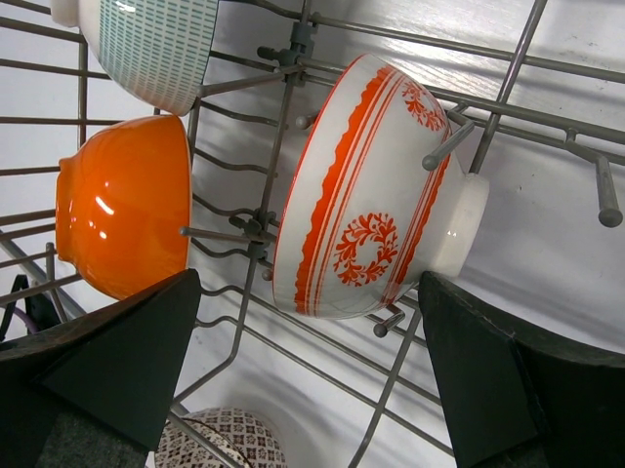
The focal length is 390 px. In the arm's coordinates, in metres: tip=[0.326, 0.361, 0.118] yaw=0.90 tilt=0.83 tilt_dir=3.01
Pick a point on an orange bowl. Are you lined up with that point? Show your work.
Orange bowl: at (124, 187)
Going straight down, the gripper lands at: (306, 279)
Gap right in the picture ≈ -0.094 m
Gap up in the picture ≈ 0.034 m
Picture right, in the arm's axes = (cos(yaw), sin(yaw)) = (cos(0.90), sin(0.90)) = (0.622, 0.783)
Picture up, in the arm's axes = (-sin(yaw), cos(yaw)) = (-0.783, 0.622)
Move = gap right × picture right + gap up × picture up = -0.094 × (0.622, 0.783) + 0.034 × (-0.783, 0.622) = (-0.085, -0.052) m
Goal = tip + move = (0.326, 0.361) + (-0.085, -0.052) = (0.241, 0.309) m
Length of the move = √((-0.085)² + (-0.052)²) = 0.100 m
Lined up (within 0.02 m)? 0.100 ≥ 0.02, so no
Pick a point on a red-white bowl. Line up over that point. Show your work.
Red-white bowl: at (372, 219)
Going straight down, the gripper lands at: (306, 279)
Gap right in the picture ≈ 0.031 m
Gap up in the picture ≈ 0.027 m
Picture right, in the arm's axes = (cos(yaw), sin(yaw)) = (cos(0.90), sin(0.90)) = (0.622, 0.783)
Picture up, in the arm's axes = (-sin(yaw), cos(yaw)) = (-0.783, 0.622)
Move = gap right × picture right + gap up × picture up = 0.031 × (0.622, 0.783) + 0.027 × (-0.783, 0.622) = (-0.002, 0.041) m
Goal = tip + move = (0.326, 0.361) + (-0.002, 0.041) = (0.324, 0.402) m
Length of the move = √((-0.002)² + 0.041²) = 0.041 m
Lined up before moving (within 0.02 m)? 0.041 ≥ 0.02, so no
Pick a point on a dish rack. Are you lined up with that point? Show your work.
Dish rack: at (298, 68)
Going straight down, the gripper lands at: (306, 279)
Gap right in the picture ≈ -0.043 m
Gap up in the picture ≈ 0.094 m
Picture right, in the arm's axes = (cos(yaw), sin(yaw)) = (cos(0.90), sin(0.90)) = (0.622, 0.783)
Picture up, in the arm's axes = (-sin(yaw), cos(yaw)) = (-0.783, 0.622)
Move = gap right × picture right + gap up × picture up = -0.043 × (0.622, 0.783) + 0.094 × (-0.783, 0.622) = (-0.100, 0.025) m
Goal = tip + move = (0.326, 0.361) + (-0.100, 0.025) = (0.226, 0.386) m
Length of the move = √((-0.100)² + 0.025²) = 0.103 m
Lined up (within 0.02 m)? 0.103 ≥ 0.02, so no
